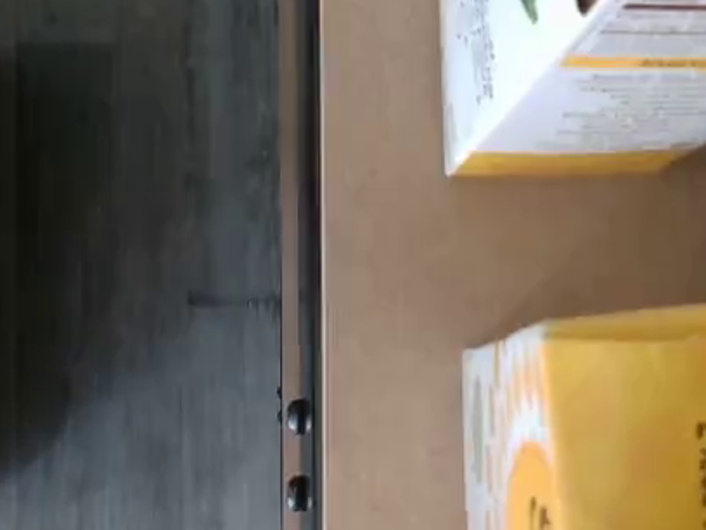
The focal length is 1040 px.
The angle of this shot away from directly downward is 7°.
